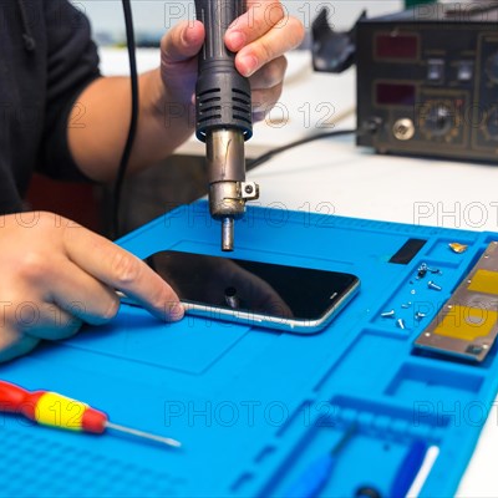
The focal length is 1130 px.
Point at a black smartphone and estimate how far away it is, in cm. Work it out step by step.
Position in the image: (255, 290)
Endpoints: (146, 260), (345, 303)
Size in the image = sqrt((345 - 146)**2 + (303 - 260)**2) = 204 px
Actual size ~ 12.4 cm
Distance = focal length * actual size / size in the image = 1130 * 12.4 / 204 = 68.7 cm
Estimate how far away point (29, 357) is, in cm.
63.2
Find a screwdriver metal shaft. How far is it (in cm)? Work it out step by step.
Position in the image: (143, 435)
Endpoints: (105, 423), (182, 445)
Size in the image = sqrt((182 - 105)**2 + (445 - 423)**2) = 80 px
Actual size ~ 3.9 cm
Distance = focal length * actual size / size in the image = 1130 * 3.9 / 80 = 55.1 cm
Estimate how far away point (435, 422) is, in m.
0.568
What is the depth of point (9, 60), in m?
0.932
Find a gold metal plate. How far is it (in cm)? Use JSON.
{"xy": [482, 301], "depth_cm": 66.7}
